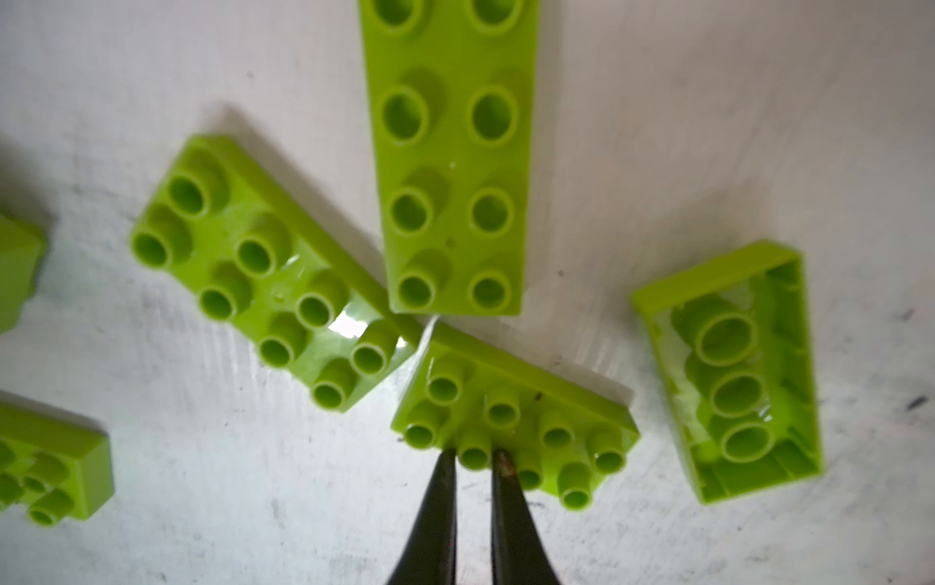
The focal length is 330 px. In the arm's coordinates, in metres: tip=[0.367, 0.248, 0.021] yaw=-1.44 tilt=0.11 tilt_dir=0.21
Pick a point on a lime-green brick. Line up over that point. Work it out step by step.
Lime-green brick: at (725, 315)
Going straight down, the gripper lands at: (477, 435)
Error right in the image ≈ 0.057 m
Error up in the image ≈ 0.049 m
Image right, in the arm's axes = (cos(yaw), sin(yaw)) = (cos(-1.44), sin(-1.44)) = (0.130, -0.991)
Image up, in the arm's axes = (-sin(yaw), cos(yaw)) = (0.991, 0.130)
Move = error right × image right + error up × image up = 0.057 × (0.130, -0.991) + 0.049 × (0.991, 0.130) = (0.056, -0.050) m
Goal = tip + move = (0.367, 0.248) + (0.056, -0.050) = (0.423, 0.198) m
Length of the move = √(0.056² + (-0.050)²) = 0.075 m
Lined up to begin with (within 0.02 m)? 0.075 ≥ 0.02, so no
